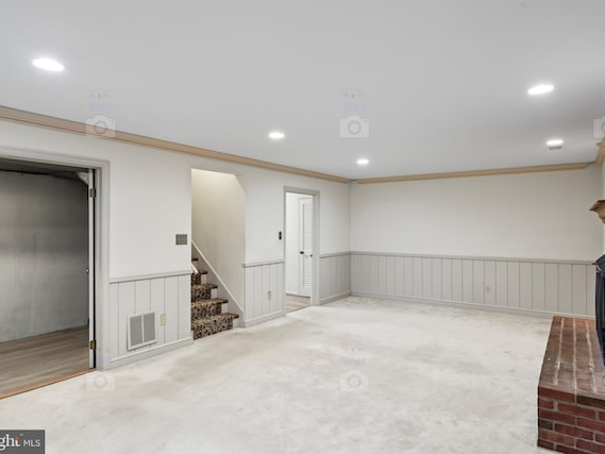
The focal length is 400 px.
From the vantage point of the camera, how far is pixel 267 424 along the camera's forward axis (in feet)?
9.02

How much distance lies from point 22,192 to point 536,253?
7102 millimetres

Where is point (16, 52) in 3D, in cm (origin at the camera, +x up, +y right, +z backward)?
(92, -151, -212)

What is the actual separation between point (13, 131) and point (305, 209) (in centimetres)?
499

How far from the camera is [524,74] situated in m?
2.37

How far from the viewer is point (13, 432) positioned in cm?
270

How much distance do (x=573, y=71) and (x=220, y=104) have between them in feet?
7.70

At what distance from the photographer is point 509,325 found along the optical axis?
5.36m

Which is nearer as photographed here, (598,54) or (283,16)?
(283,16)

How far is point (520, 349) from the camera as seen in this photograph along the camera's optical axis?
434 centimetres

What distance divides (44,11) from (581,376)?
144 inches

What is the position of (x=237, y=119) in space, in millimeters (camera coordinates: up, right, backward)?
(925, -557, -3416)

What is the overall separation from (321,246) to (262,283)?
1.67 m

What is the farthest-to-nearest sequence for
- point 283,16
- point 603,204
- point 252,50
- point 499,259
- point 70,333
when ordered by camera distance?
point 499,259, point 70,333, point 603,204, point 252,50, point 283,16

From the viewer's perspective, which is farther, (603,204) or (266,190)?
(266,190)

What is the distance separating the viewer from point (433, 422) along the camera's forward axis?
2.76 meters

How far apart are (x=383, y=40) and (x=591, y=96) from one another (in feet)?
5.99

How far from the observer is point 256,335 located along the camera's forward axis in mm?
4984

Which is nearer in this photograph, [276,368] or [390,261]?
[276,368]

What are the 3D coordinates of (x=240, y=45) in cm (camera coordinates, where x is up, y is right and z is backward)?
(93, -31, -202)

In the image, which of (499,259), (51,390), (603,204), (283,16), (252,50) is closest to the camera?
(283,16)

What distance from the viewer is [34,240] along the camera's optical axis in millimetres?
5013

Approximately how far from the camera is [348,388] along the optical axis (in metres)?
3.32
